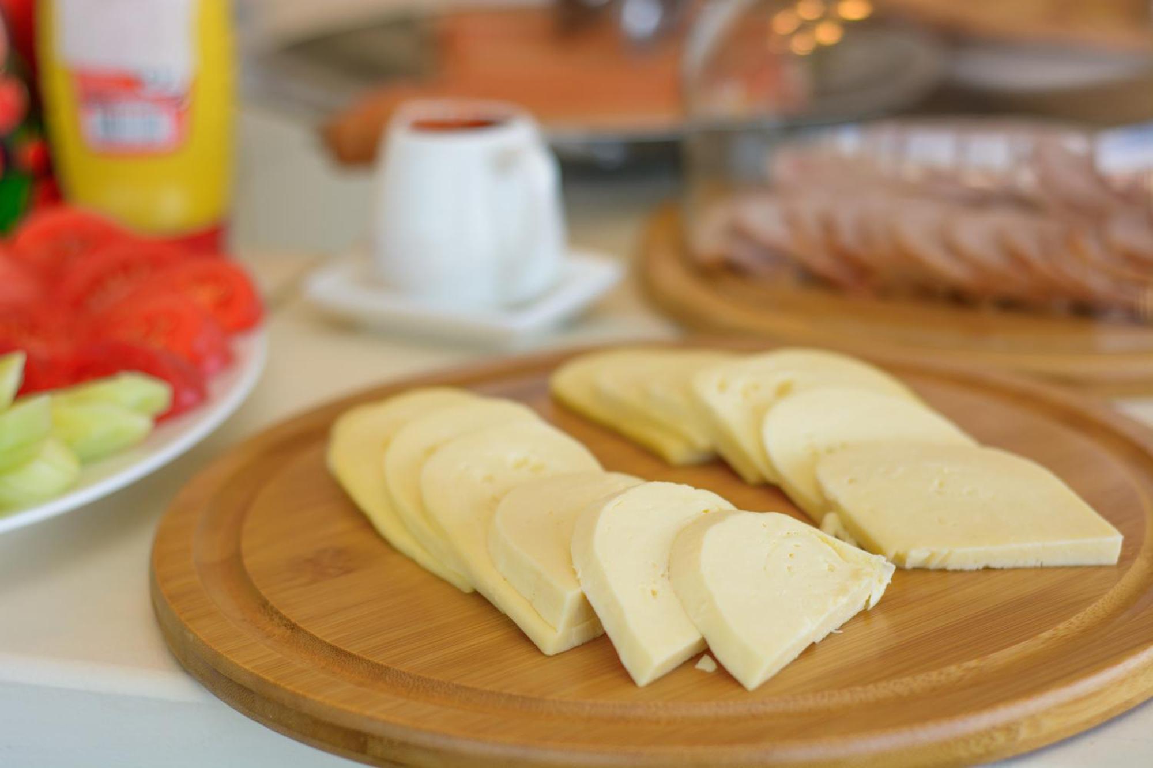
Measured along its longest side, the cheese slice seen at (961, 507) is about 91 millimeters.
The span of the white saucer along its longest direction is 128 millimeters.
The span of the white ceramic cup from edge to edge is 77 millimeters.
